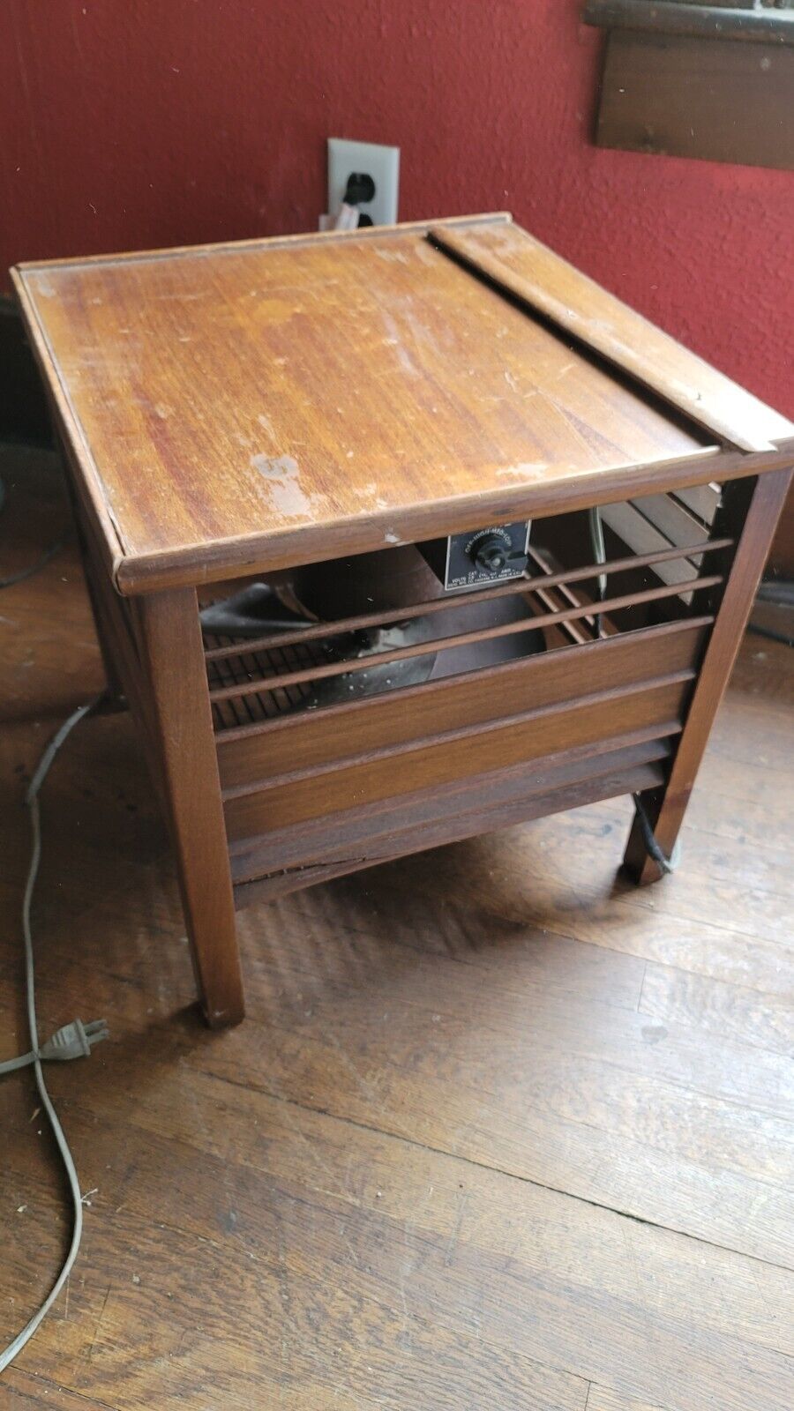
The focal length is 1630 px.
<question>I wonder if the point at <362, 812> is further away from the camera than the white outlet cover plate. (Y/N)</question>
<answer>N</answer>
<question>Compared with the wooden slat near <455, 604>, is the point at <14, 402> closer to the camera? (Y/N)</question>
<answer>N</answer>
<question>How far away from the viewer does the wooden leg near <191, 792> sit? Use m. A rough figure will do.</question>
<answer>~1.3 meters</answer>
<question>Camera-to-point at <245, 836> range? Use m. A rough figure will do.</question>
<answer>~1.4 meters</answer>
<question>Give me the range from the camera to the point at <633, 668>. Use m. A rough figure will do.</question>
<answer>~1.4 meters</answer>
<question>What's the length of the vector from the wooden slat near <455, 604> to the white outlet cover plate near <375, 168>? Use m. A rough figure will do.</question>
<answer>~0.8 meters</answer>
